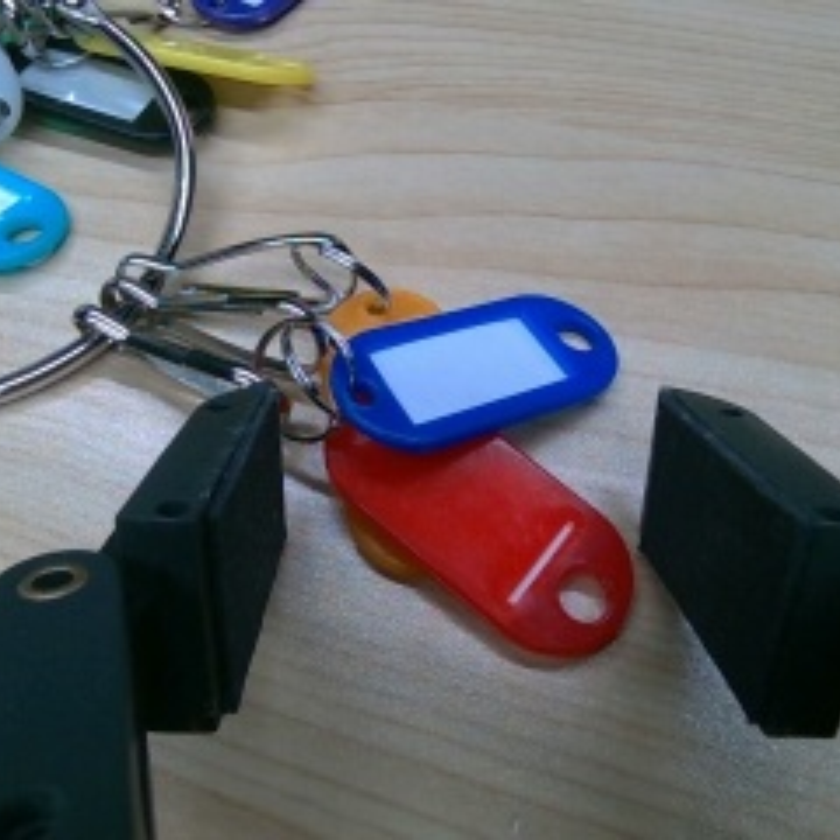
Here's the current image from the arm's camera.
Hey, how wide's the red tag at column 463, row 509 (centimeters)? Number only.
=> 2.1
Can you tell how far the red tag at column 463, row 509 is from the camera (centimeters)? Number only.
=> 10.6
In the real world, how long is the red tag at column 463, row 509 (centimeters)? Number only.
=> 4.6
